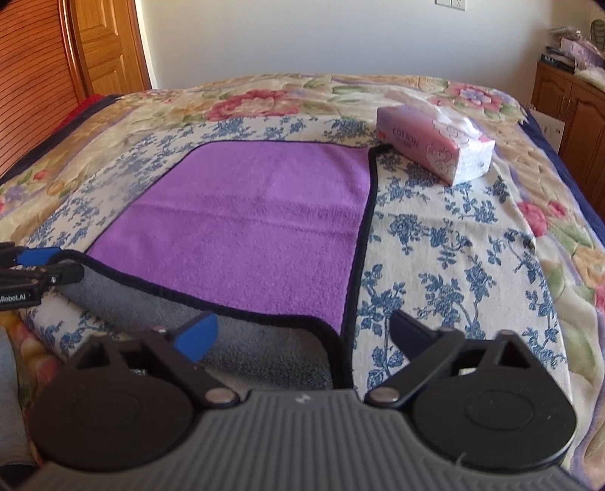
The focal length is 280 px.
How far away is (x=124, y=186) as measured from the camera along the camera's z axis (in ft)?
1.176

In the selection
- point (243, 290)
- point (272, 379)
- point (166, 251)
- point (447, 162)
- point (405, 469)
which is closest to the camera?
point (405, 469)

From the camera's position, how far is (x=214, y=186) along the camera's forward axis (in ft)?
1.050

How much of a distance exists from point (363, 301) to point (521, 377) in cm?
15.1

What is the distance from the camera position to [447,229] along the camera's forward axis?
0.811ft

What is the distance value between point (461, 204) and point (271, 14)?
1.609 m

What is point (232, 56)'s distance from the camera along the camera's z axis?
141.1 cm

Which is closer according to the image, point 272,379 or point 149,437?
point 149,437

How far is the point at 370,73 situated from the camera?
1341 millimetres

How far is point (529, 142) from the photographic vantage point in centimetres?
46.4

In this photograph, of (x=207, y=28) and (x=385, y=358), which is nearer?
(x=385, y=358)

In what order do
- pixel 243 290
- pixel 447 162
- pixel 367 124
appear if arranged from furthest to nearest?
pixel 367 124, pixel 447 162, pixel 243 290

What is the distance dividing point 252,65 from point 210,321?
5.848 feet

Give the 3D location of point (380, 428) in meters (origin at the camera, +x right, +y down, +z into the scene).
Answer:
(0.015, 0.035, 0.045)

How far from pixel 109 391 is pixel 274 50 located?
1.779m

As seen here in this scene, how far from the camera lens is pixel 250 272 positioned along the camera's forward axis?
0.221 meters

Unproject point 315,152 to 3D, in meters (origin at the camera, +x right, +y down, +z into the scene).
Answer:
(0.015, -0.131, 0.369)

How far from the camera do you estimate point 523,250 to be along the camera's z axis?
0.739 ft

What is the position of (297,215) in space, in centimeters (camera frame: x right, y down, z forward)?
(-0.7, -3.1, 26.8)

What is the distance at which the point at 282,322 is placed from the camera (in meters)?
0.172

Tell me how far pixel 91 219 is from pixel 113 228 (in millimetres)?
78

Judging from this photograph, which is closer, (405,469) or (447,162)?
(405,469)

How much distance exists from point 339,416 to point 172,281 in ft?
0.671
